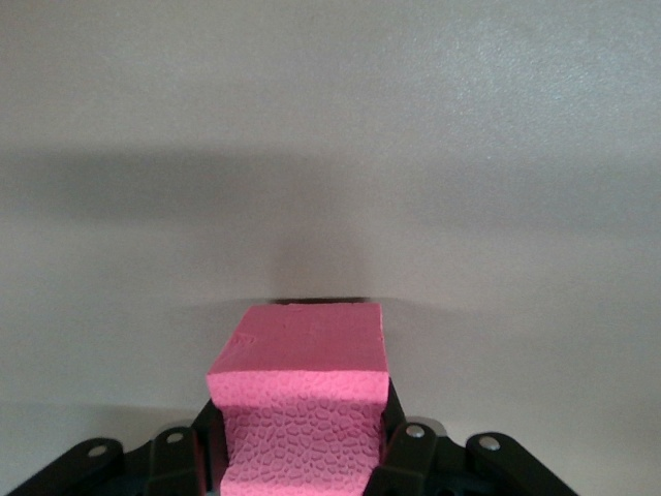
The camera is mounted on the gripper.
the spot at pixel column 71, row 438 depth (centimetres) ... 21.5
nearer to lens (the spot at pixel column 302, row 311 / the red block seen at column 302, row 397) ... red block seen at column 302, row 397
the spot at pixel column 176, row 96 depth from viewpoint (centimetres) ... 16.3
